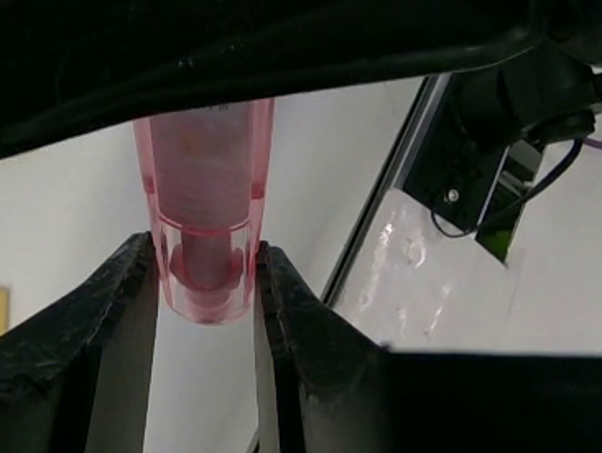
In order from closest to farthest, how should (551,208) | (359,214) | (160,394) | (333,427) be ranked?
(333,427), (160,394), (359,214), (551,208)

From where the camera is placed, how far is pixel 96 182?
44.0cm

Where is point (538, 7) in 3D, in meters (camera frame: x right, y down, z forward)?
(0.028, -0.026, 0.079)

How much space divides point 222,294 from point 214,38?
0.08 m

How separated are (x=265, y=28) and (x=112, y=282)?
5.5 centimetres

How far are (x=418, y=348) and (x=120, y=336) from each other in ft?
1.57

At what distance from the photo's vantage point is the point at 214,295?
0.15m

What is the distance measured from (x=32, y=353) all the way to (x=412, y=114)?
1.666 ft

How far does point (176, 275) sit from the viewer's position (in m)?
0.15

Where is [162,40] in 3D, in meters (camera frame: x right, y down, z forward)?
(-0.017, -0.022, 0.075)

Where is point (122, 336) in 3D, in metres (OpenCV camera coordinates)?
(-0.028, 0.017, 0.099)

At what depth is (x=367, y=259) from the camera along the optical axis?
51.5cm

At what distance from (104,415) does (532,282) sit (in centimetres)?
54.6

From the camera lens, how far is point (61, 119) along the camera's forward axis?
0.08 metres

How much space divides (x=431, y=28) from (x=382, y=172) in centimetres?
46.2

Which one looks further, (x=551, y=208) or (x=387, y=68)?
(x=551, y=208)

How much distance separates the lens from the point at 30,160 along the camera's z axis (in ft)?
1.39

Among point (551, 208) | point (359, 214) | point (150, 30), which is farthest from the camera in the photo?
point (551, 208)

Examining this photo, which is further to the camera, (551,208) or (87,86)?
(551,208)

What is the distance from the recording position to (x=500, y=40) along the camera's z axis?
8.1cm

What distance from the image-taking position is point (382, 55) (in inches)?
3.16

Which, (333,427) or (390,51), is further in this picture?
(390,51)

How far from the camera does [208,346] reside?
18.03 inches
